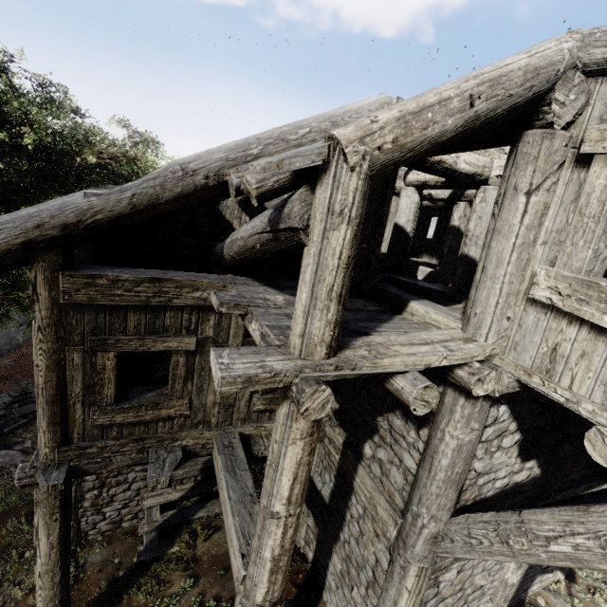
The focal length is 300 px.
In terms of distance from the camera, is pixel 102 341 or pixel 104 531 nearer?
pixel 102 341

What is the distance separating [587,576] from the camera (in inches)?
274

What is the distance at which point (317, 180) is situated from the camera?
229 cm

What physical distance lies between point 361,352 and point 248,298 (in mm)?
1731

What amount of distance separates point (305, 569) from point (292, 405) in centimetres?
645

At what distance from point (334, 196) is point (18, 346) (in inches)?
970

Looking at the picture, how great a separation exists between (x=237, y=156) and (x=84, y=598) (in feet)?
29.9

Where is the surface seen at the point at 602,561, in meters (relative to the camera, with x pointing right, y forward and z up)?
(2.42, 2.45, -2.09)

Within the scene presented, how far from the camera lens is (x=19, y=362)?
55.1ft

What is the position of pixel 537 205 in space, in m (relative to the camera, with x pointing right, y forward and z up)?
(2.24, 2.91, 0.94)

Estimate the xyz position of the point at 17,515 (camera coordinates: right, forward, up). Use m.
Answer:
(-7.66, 8.13, -5.68)

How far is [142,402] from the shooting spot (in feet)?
15.4

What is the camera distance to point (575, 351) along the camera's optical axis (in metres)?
2.72

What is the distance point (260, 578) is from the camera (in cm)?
314

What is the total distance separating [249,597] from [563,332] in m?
4.16

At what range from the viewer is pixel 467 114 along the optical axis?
7.61 feet

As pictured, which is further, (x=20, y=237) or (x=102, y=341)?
(x=102, y=341)

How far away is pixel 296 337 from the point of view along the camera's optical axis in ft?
8.31

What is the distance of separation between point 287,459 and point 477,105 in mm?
3319

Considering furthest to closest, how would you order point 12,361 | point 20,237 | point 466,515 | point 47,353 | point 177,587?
point 12,361 → point 177,587 → point 47,353 → point 466,515 → point 20,237

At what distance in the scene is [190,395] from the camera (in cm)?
496

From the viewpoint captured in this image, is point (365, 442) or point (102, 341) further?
point (365, 442)

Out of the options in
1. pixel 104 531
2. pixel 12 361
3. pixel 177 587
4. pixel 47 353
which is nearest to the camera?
pixel 47 353
